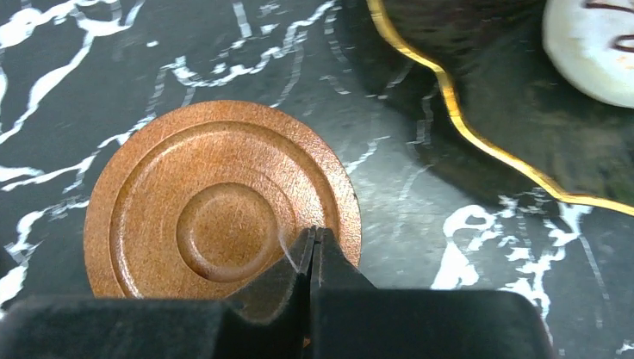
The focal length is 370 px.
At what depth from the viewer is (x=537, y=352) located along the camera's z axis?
0.033m

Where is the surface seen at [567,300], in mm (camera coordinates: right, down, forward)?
(113, 55, 160)

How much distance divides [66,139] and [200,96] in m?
0.059

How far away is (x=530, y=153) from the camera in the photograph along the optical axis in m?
0.167

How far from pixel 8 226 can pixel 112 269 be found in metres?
0.053

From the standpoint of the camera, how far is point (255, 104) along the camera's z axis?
0.157 meters

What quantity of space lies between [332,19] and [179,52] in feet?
0.235

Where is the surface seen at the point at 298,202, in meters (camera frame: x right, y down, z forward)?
(-0.007, 0.010, 0.155)

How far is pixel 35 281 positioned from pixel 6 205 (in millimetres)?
34

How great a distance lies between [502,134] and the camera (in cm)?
16.8

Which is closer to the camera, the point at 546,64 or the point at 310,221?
the point at 310,221

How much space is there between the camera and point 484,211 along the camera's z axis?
16.5 centimetres

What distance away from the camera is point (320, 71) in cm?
17.2

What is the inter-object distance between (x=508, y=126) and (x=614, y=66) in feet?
0.145

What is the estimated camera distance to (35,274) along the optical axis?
0.512ft

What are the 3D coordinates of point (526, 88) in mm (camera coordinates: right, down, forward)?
(99, -43, 172)

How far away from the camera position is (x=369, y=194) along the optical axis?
16.5 centimetres

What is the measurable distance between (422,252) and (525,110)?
8.3cm

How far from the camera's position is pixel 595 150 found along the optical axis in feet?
0.553

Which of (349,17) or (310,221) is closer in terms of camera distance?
(310,221)
